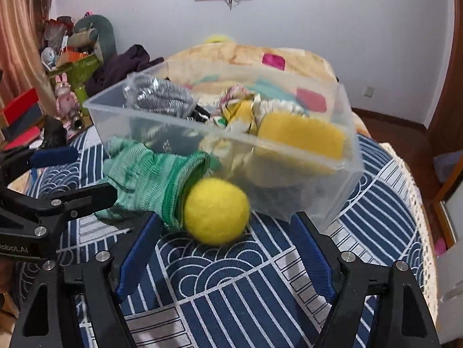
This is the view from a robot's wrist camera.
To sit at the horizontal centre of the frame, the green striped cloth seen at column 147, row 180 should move right.
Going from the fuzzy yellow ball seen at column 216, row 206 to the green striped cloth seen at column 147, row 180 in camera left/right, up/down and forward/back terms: 4.9 centimetres left, 1.4 centimetres up and 1.3 centimetres forward.
